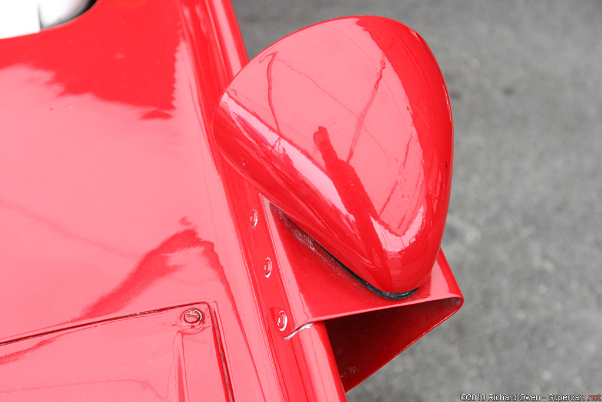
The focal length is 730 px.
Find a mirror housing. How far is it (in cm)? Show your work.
Location: (348, 144)
Opposite edges: (290, 35), (422, 281)
Span in pixels = sqrt((422 - 290)^2 + (281 - 35)^2) = 279 px
Real span ≈ 17.5 cm
Depth = focal length * real span / span in pixels = 730 * 17.5 / 279 = 45.8 cm
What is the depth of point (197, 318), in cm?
49.2
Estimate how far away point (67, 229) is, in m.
0.521
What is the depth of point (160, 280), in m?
0.507
